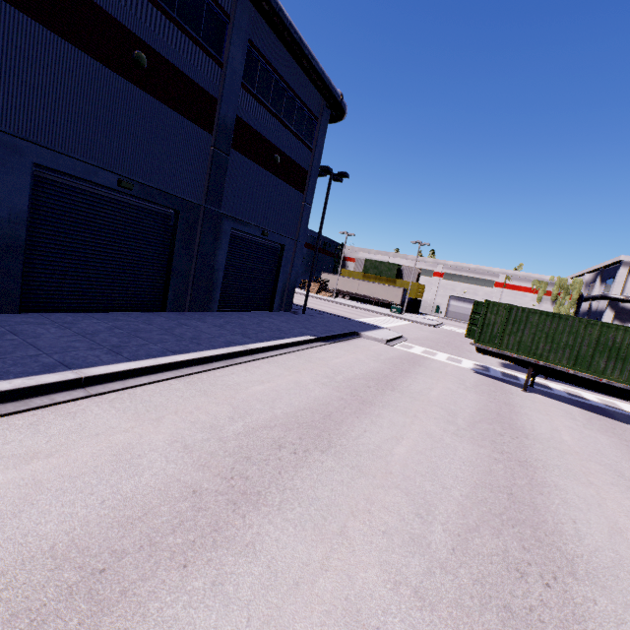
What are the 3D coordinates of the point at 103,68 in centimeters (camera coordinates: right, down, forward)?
(-660, -771, 985)

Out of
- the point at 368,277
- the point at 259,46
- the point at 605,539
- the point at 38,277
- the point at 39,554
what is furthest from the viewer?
the point at 368,277

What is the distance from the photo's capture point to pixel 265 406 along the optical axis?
23.6 ft

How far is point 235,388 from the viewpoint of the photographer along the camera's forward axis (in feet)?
25.8

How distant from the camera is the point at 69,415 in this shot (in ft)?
17.4

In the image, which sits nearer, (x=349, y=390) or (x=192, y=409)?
(x=192, y=409)

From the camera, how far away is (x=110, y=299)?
39.5 feet

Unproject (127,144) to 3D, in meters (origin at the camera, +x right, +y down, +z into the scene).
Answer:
(-6.52, -5.93, 10.95)

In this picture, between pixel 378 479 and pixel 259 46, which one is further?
pixel 259 46

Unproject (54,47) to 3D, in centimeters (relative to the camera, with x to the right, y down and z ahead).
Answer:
(-725, -744, 877)

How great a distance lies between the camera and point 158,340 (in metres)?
9.58

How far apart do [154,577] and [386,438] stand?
4.92 meters

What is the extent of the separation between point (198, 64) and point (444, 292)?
58.9 meters

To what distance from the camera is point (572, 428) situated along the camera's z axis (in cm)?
1016

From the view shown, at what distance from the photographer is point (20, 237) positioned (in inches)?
358

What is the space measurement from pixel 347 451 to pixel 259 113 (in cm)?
1643

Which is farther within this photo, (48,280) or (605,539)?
(48,280)

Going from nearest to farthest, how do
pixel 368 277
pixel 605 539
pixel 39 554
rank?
pixel 39 554 → pixel 605 539 → pixel 368 277

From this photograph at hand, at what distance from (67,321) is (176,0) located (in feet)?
39.0

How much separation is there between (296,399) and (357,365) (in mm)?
4995

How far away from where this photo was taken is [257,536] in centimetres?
372

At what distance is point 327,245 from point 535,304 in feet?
130

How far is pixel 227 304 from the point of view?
17.6 meters
